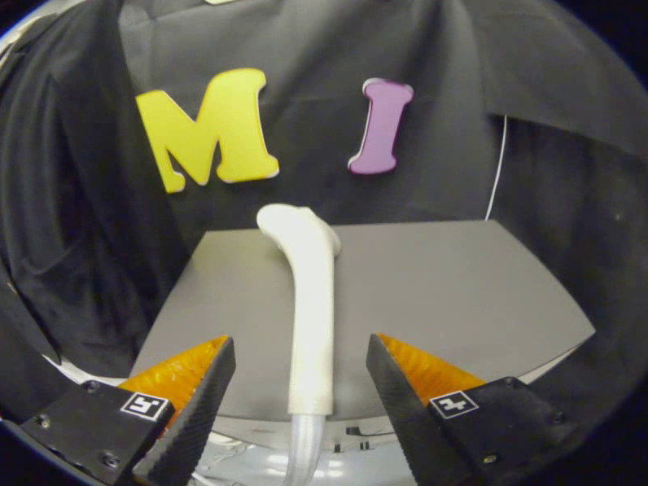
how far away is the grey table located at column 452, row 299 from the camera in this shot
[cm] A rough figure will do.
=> 24 centimetres
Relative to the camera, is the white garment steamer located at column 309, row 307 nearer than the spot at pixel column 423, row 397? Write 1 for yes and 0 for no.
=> 0
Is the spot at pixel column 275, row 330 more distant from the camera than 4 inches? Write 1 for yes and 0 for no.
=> 1
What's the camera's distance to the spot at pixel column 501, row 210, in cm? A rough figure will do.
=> 68 centimetres
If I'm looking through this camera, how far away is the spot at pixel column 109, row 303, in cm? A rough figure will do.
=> 21 centimetres
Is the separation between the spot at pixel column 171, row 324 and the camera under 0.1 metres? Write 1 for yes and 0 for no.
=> 0
